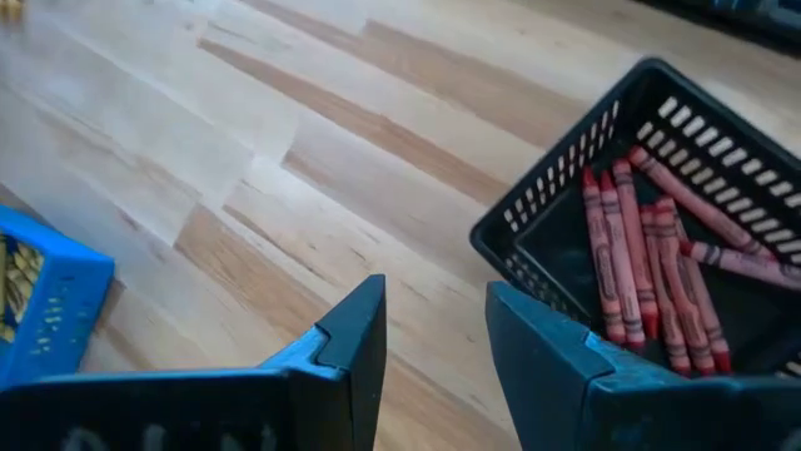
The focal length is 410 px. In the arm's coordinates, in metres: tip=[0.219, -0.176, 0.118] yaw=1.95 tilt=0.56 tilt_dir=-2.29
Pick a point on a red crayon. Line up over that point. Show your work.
Red crayon: pixel (621, 168)
Going straight down, the gripper lands at: (489, 287)
Offset right in the image ≈ 0.071 m
Offset up in the image ≈ 0.062 m
Image right, in the arm's axes = (cos(yaw), sin(yaw)) = (cos(1.95), sin(1.95)) = (-0.370, 0.929)
Image up, in the arm's axes = (-sin(yaw), cos(yaw)) = (-0.929, -0.370)
Move = offset right × image right + offset up × image up = 0.071 × (-0.370, 0.929) + 0.062 × (-0.929, -0.370) = (-0.084, 0.043) m
Target = tip + move = (0.219, -0.176) + (-0.084, 0.043) = (0.135, -0.133) m
Distance to move = √((-0.084)² + 0.043²) = 0.094 m
Already lined up (within 0.02 m)? 0.094 ≥ 0.02, so no
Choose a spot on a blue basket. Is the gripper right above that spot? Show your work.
Blue basket: pixel (43, 355)
Going straight down, the gripper lands at: (489, 287)
Offset right in the image ≈ -0.281 m
Offset up in the image ≈ -0.044 m
Image right, in the arm's axes = (cos(yaw), sin(yaw)) = (cos(1.95), sin(1.95)) = (-0.370, 0.929)
Image up, in the arm's axes = (-sin(yaw), cos(yaw)) = (-0.929, -0.370)
Move = offset right × image right + offset up × image up = -0.281 × (-0.370, 0.929) + (-0.044) × (-0.929, -0.370) = (0.145, -0.245) m
Target = tip + move = (0.219, -0.176) + (0.145, -0.245) = (0.364, -0.421) m
Distance to move = √(0.145² + (-0.245)²) = 0.285 m
Lined up (within 0.02 m)? 0.285 ≥ 0.02, so no
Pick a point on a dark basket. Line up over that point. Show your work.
Dark basket: pixel (657, 113)
Going straight down, the gripper lands at: (489, 287)
Offset right in the image ≈ 0.083 m
Offset up in the image ≈ 0.081 m
Image right, in the arm's axes = (cos(yaw), sin(yaw)) = (cos(1.95), sin(1.95)) = (-0.370, 0.929)
Image up, in the arm's axes = (-sin(yaw), cos(yaw)) = (-0.929, -0.370)
Move = offset right × image right + offset up × image up = 0.083 × (-0.370, 0.929) + 0.081 × (-0.929, -0.370) = (-0.106, 0.047) m
Target = tip + move = (0.219, -0.176) + (-0.106, 0.047) = (0.113, -0.129) m
Distance to move = √((-0.106)² + 0.047²) = 0.116 m
Already lined up (within 0.02 m)? 0.116 ≥ 0.02, so no
